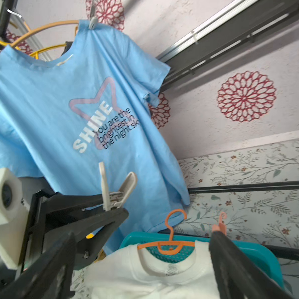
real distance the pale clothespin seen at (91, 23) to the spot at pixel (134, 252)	52.3 centimeters
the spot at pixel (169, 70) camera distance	50.3 centimeters
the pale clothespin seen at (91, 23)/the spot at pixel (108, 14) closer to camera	the pale clothespin seen at (91, 23)
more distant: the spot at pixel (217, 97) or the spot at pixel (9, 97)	the spot at pixel (217, 97)
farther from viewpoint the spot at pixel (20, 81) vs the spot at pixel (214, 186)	the spot at pixel (214, 186)
